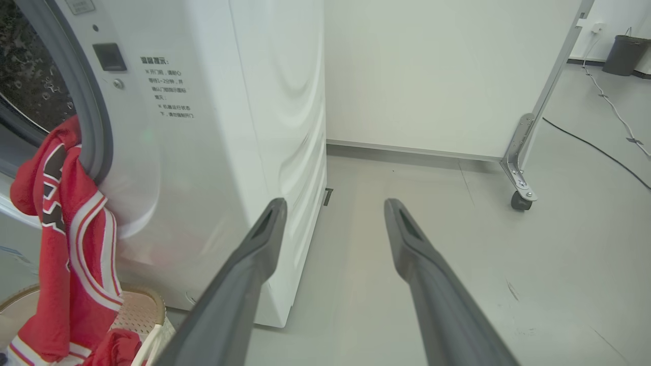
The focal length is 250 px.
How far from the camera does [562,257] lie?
0.590 metres

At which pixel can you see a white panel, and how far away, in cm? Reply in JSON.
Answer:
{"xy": [432, 77], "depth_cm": 69.4}

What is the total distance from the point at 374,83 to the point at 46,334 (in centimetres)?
82.5

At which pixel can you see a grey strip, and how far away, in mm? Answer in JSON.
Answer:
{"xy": [402, 149], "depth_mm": 848}

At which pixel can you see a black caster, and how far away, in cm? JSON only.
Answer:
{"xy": [518, 202], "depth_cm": 70.3}

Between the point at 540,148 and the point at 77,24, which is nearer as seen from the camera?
the point at 77,24

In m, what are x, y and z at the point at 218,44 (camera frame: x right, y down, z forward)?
(-0.077, -0.118, 0.186)

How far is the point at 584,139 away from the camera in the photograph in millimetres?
1117

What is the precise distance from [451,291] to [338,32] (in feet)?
2.547

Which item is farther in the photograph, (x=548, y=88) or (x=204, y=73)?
(x=548, y=88)

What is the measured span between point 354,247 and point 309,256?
0.378ft

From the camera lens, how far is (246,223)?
0.275 meters

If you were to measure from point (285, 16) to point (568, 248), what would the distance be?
2.712 ft

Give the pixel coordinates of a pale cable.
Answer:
(619,117)

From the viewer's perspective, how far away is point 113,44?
191 millimetres

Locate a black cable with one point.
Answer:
[597, 148]

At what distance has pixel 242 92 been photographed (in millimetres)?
228

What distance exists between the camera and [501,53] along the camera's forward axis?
0.626 metres

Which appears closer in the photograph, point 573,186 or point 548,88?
point 548,88

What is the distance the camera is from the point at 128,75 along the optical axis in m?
0.206

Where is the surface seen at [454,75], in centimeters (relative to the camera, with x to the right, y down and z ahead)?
(37.1, -35.2, 68.0)

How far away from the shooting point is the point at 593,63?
2376mm

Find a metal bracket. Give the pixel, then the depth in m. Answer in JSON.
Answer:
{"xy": [519, 157], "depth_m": 0.785}
